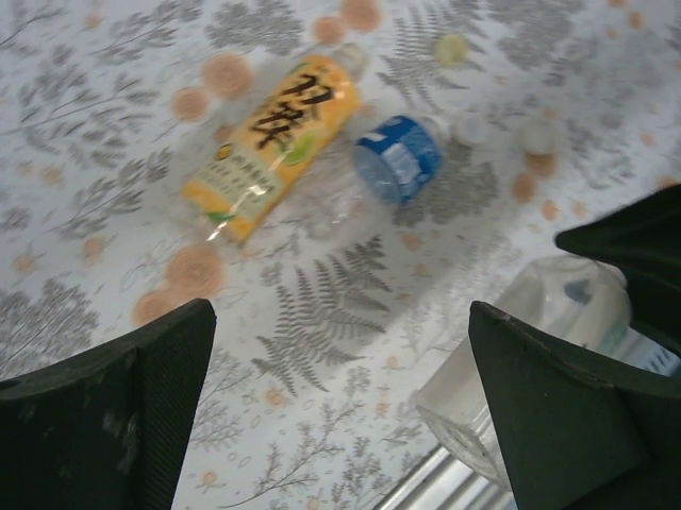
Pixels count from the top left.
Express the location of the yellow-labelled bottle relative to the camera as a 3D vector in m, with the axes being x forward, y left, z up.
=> 0.302, 0.047, 0.081
